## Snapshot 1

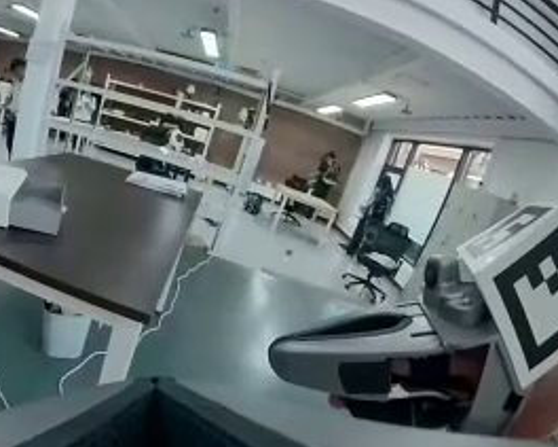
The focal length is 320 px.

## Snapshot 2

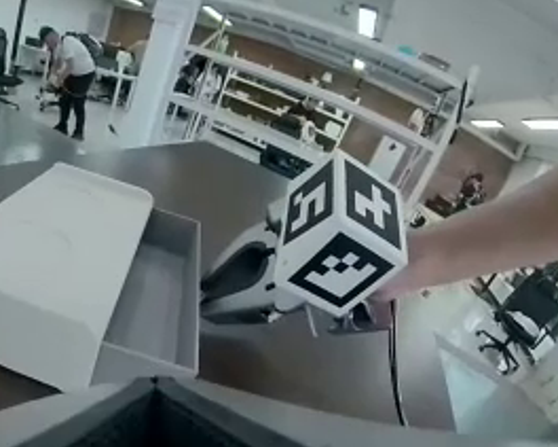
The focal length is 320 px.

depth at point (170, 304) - 0.3 m
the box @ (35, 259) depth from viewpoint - 0.2 m
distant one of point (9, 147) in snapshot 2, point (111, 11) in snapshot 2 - point (111, 11) in snapshot 2
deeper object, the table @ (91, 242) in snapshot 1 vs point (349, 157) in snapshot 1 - point (349, 157) in snapshot 1
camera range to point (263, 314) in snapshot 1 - 2.5 m
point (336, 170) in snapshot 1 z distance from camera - 6.2 m
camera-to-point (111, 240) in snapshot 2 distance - 0.3 m
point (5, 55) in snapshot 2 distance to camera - 3.0 m
